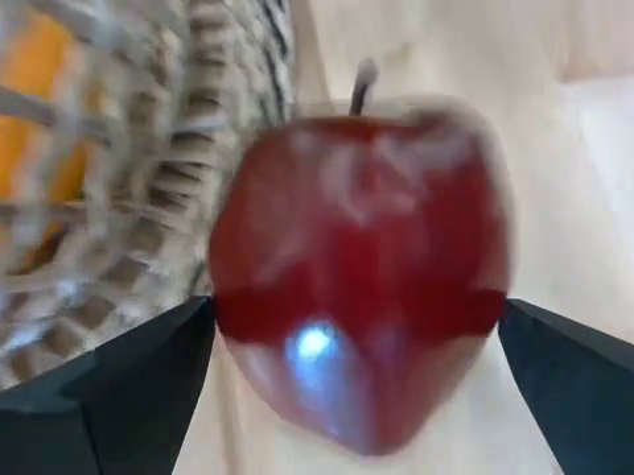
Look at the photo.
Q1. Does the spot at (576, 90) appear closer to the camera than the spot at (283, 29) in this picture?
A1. yes

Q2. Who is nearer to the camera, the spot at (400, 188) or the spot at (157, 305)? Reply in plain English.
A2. That's the spot at (400, 188).

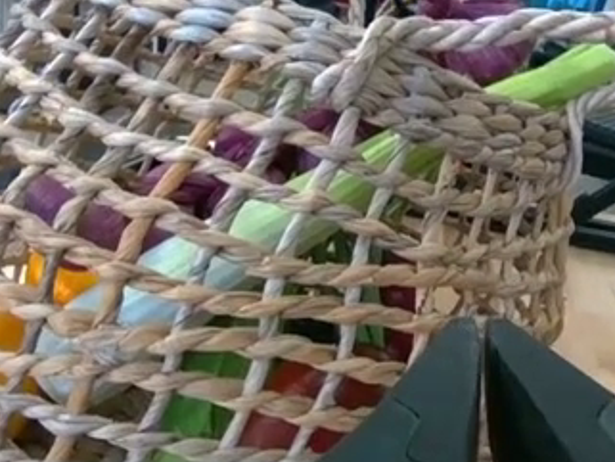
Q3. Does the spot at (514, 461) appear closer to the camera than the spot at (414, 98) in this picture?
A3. yes

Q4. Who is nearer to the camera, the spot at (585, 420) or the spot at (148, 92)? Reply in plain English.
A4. That's the spot at (585, 420).

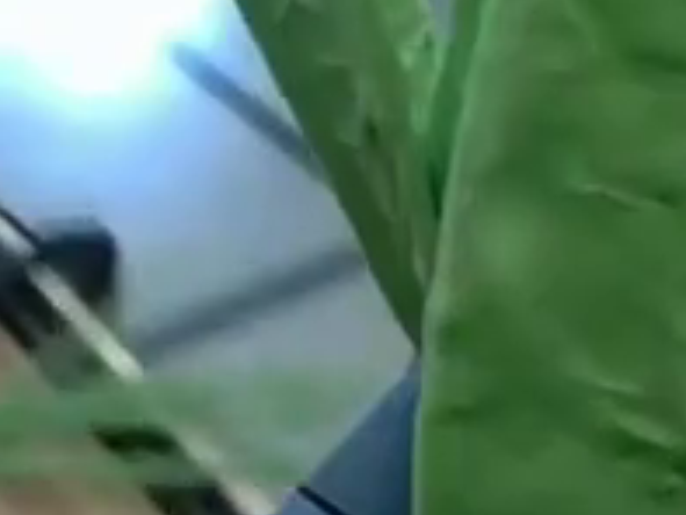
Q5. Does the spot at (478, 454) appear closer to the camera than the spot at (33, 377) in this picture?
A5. yes

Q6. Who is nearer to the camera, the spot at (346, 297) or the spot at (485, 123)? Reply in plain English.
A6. That's the spot at (485, 123).

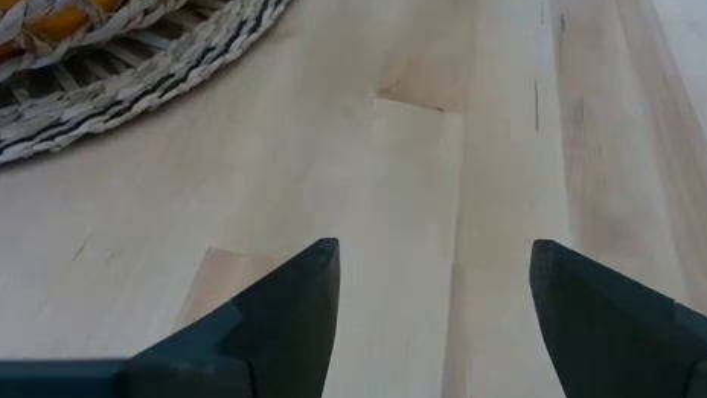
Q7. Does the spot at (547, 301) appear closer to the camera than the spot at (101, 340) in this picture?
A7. yes

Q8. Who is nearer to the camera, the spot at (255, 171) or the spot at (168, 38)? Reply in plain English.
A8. That's the spot at (255, 171).

